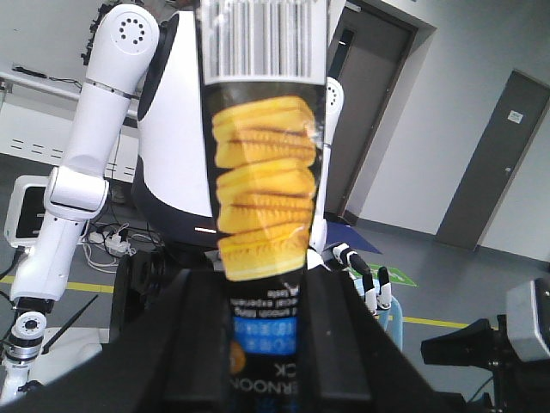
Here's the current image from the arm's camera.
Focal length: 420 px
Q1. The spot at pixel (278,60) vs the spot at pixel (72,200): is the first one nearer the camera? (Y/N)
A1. Y

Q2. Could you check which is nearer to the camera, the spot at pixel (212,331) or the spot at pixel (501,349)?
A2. The spot at pixel (212,331)

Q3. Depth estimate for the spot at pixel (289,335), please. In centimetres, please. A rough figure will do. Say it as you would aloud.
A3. Ten centimetres

